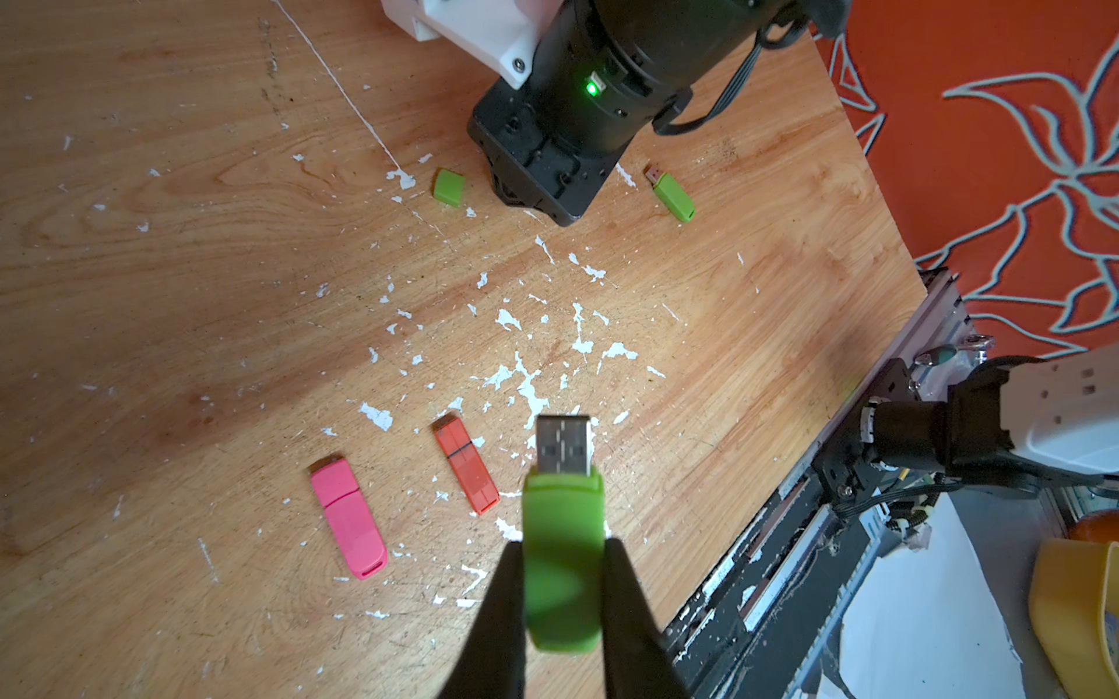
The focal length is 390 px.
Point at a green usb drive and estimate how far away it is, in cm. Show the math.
Location: (563, 537)
Endpoints: (522, 535), (605, 534)
Span in pixels = √((605 − 522)² + (535 − 534)²) = 83 px
Actual span ≈ 1.8 cm
Distance = focal length × actual span ÷ span in pixels = 390 × 1.8 ÷ 83 = 8.5 cm
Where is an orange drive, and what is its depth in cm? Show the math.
Location: (468, 465)
Endpoints: (442, 417), (490, 508)
Span in pixels = √((490 − 442)² + (508 − 417)²) = 103 px
Actual span ≈ 5.9 cm
Distance = focal length × actual span ÷ span in pixels = 390 × 5.9 ÷ 103 = 22.3 cm
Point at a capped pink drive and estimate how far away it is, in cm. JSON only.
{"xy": [348, 524], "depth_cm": 20.7}
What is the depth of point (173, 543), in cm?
18.3
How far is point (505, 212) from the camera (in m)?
0.279
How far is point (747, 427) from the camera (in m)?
0.349
